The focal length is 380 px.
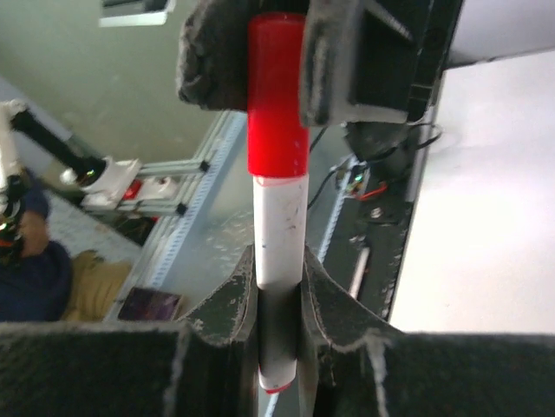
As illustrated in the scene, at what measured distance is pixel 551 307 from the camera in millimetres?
401

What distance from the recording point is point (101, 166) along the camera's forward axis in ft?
3.295

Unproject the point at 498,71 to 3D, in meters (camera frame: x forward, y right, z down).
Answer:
(0.623, 0.375, -0.232)

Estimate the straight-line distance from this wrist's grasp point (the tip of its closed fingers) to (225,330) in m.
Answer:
0.080

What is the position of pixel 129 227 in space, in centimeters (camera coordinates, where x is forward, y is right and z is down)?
(227.0, -89.2, 11.3)

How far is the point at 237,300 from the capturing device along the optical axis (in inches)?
3.50

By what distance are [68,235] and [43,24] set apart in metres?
0.977

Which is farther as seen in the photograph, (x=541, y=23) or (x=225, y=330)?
(x=541, y=23)

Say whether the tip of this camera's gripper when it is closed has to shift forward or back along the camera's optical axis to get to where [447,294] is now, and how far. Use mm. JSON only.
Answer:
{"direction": "forward", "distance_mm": 316}

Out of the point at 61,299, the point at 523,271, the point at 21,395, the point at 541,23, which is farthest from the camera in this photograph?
the point at 61,299

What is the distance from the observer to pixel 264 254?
99 mm

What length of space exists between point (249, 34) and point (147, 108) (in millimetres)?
1828

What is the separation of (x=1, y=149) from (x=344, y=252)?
32.20 inches

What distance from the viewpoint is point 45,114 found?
1940 millimetres

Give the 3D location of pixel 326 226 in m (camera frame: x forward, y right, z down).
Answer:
(0.621, 0.081, 0.030)

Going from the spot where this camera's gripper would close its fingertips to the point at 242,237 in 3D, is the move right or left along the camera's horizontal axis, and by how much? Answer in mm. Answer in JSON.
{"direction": "left", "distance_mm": 68}

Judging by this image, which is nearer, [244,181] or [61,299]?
[244,181]

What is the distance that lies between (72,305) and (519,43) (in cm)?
117.2

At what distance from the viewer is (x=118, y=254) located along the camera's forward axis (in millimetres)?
2100

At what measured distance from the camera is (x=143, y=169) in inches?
41.26

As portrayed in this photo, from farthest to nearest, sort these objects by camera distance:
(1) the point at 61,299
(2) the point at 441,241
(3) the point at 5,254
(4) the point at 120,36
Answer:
1. (4) the point at 120,36
2. (1) the point at 61,299
3. (3) the point at 5,254
4. (2) the point at 441,241

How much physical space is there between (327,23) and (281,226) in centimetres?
4.7

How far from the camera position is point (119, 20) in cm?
83.6

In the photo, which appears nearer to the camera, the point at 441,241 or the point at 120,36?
the point at 441,241

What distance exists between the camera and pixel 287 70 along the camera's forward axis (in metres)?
0.078

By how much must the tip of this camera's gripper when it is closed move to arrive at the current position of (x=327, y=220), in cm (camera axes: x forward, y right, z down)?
(47.9, 8.3, 0.3)

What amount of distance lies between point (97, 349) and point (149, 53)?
1.660 meters
